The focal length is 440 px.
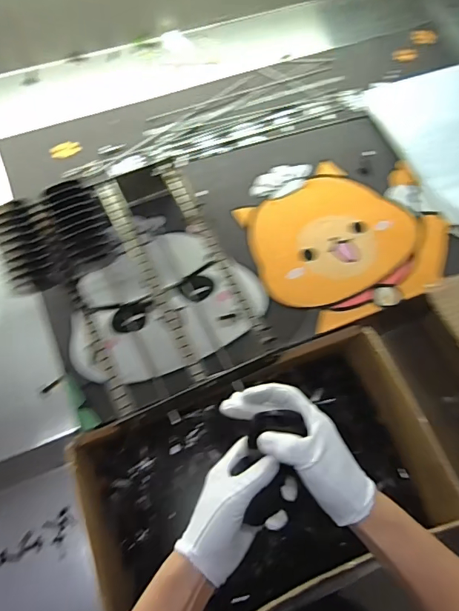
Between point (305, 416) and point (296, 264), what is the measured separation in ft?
0.892

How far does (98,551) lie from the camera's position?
0.458 m

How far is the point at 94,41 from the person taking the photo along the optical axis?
895mm

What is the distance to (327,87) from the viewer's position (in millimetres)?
752

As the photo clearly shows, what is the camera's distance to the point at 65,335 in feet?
1.801

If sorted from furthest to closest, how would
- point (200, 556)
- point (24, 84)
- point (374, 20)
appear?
point (374, 20)
point (24, 84)
point (200, 556)

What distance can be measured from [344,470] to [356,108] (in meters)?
0.591

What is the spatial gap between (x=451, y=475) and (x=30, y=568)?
548 mm

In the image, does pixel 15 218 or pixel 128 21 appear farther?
pixel 128 21

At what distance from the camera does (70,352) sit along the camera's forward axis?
541 mm

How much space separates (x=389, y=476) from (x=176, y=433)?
0.932 ft

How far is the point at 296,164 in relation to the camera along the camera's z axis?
0.685 metres

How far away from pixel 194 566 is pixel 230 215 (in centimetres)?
45.3

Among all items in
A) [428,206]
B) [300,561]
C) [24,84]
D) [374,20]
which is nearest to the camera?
[300,561]

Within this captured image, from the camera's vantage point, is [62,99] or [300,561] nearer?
[300,561]

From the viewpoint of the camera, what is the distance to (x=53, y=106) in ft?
2.497

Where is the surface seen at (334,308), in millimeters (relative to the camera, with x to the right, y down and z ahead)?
(140, 5, 584)

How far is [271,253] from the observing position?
613 millimetres

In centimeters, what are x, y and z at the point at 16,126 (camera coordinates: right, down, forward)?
(-35.0, -29.3, 74.5)

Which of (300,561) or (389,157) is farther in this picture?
(389,157)

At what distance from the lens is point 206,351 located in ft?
1.794

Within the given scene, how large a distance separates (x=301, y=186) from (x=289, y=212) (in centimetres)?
5.0

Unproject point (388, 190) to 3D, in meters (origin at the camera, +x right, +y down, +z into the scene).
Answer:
(0.237, -0.169, 0.665)
